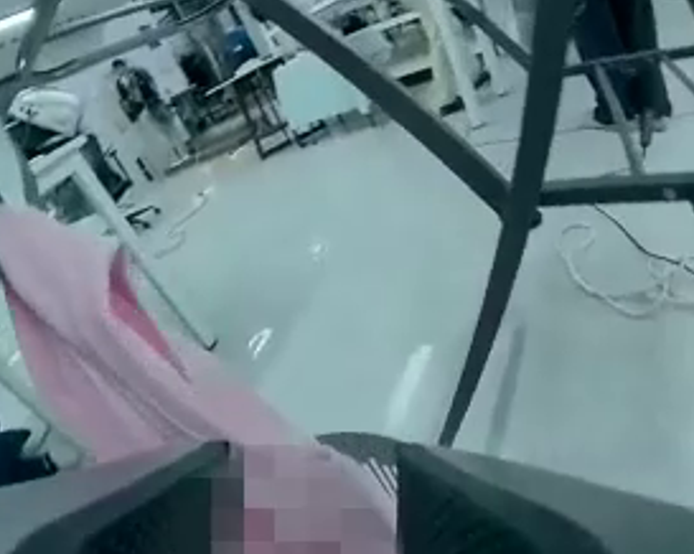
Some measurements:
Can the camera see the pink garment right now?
yes

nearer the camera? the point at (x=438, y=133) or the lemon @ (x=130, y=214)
I'd need a view that shows the lemon, and this one doesn't.

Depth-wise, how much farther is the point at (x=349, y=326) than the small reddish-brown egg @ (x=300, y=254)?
I don't see the small reddish-brown egg anywhere in the frame.

